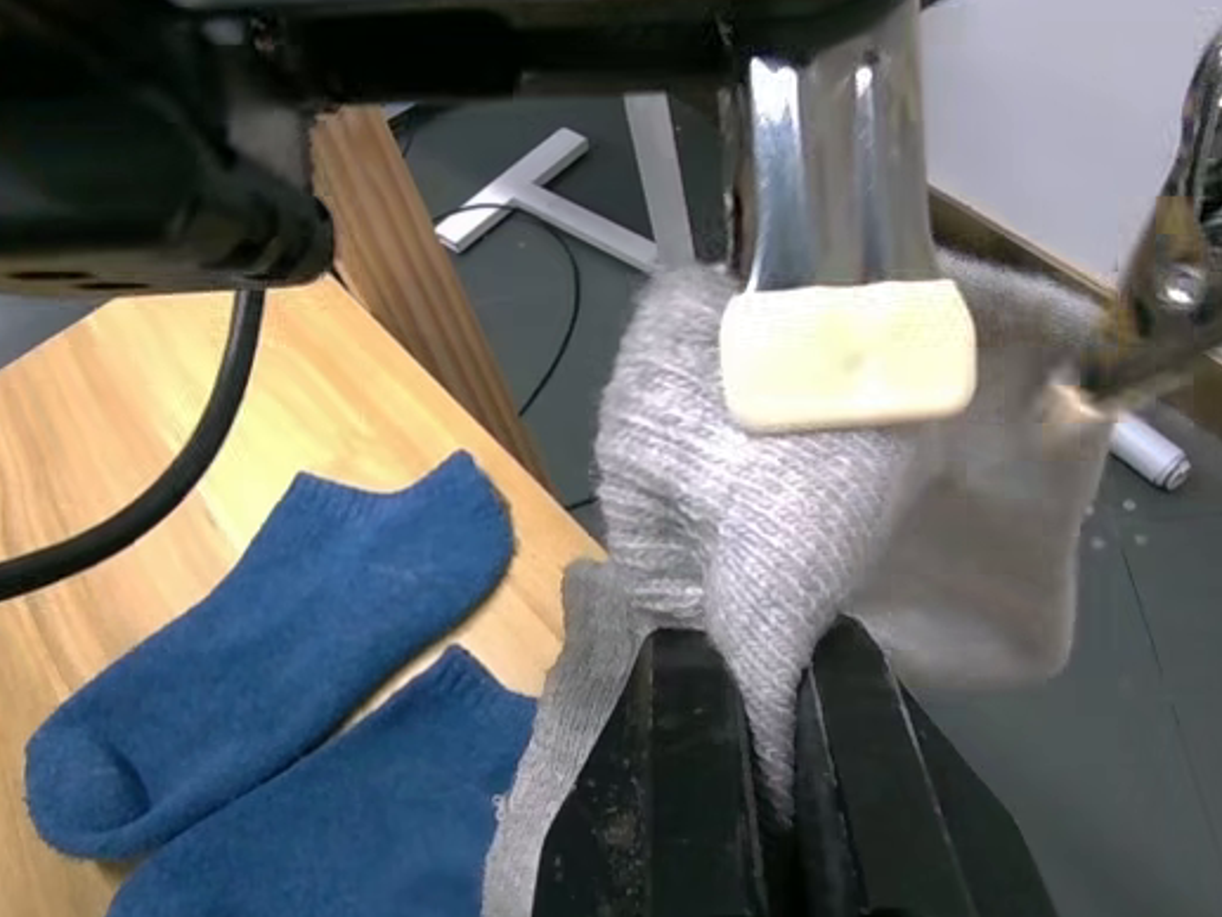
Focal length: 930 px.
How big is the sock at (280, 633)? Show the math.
True size ≈ 18.0 cm
Endpoints: (43, 837), (475, 466)
Size in the image = sqrt((475 - 43)^2 + (837 - 466)^2) = 569 px
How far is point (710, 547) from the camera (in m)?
0.084
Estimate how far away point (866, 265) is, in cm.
8.3
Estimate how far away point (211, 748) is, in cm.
30.3
